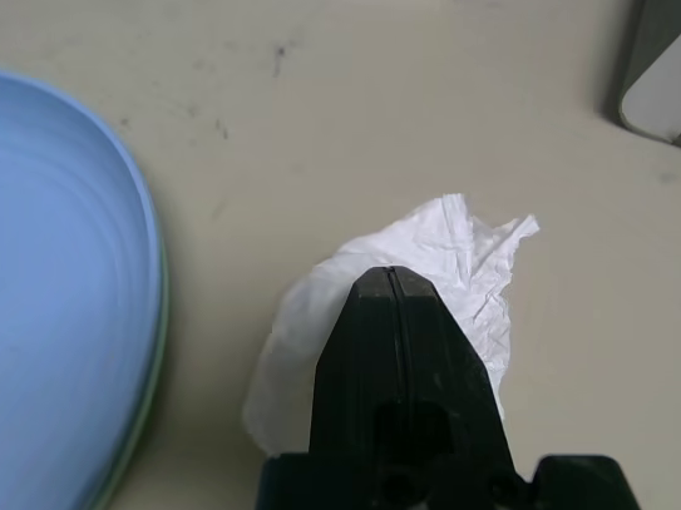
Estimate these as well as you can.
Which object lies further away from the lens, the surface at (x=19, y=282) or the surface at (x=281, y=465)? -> The surface at (x=19, y=282)
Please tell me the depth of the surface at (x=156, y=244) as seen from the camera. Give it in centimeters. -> About 14.2 cm
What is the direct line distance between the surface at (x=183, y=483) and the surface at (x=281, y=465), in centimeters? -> About 8.9 cm
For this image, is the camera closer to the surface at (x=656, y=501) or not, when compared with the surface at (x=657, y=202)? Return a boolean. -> True
